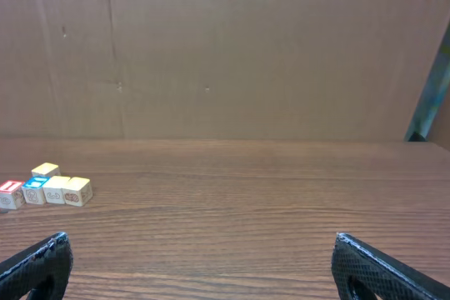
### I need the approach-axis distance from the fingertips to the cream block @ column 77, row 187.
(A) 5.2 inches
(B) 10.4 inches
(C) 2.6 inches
B

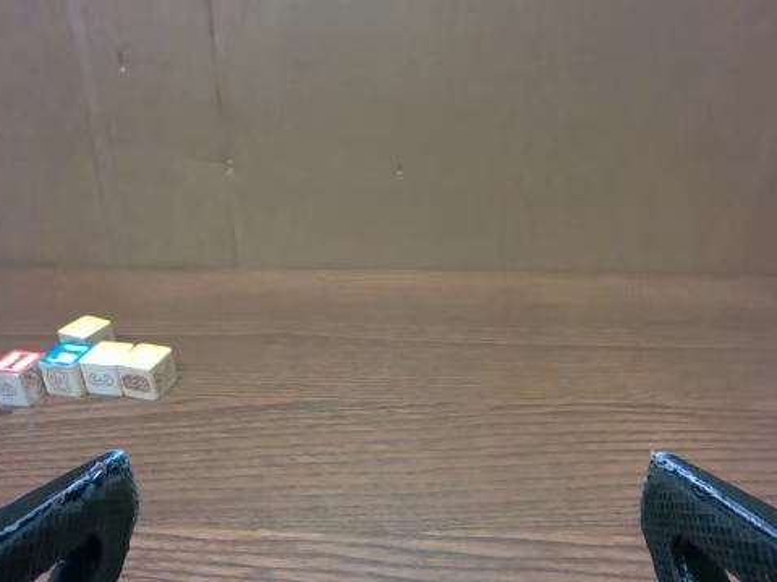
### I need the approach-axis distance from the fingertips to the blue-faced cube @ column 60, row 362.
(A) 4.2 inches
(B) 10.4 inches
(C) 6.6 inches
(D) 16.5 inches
B

